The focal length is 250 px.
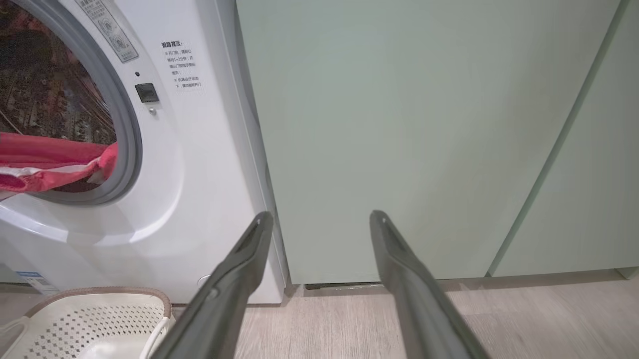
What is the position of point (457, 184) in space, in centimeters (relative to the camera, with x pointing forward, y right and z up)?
(38.1, 21.6, 2.6)

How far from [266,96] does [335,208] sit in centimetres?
20.0

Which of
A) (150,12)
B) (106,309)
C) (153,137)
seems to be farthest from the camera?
(106,309)

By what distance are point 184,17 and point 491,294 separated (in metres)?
0.778

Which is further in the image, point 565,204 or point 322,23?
point 565,204

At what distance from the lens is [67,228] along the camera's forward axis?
44.9 cm

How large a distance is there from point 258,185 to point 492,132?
1.128 ft

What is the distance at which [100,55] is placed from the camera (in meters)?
0.277

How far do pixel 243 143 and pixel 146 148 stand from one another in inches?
5.90

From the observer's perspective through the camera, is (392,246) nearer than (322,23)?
Yes

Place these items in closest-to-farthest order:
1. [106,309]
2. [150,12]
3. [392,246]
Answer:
[392,246] → [150,12] → [106,309]

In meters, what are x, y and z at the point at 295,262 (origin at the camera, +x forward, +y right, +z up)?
(0.489, -0.048, -0.123)

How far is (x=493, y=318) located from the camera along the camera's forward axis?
539 mm

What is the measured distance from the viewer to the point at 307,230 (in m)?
0.437

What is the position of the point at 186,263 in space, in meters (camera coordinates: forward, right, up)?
(0.476, -0.262, -0.122)

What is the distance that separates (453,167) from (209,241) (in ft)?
1.382

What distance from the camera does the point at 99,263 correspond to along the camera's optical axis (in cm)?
48.4

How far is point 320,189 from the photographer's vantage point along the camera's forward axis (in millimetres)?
383

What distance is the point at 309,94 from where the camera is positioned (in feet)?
0.982

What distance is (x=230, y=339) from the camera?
64mm

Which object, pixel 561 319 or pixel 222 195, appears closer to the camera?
pixel 222 195

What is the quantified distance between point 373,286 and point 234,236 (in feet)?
1.227

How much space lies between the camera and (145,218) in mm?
427
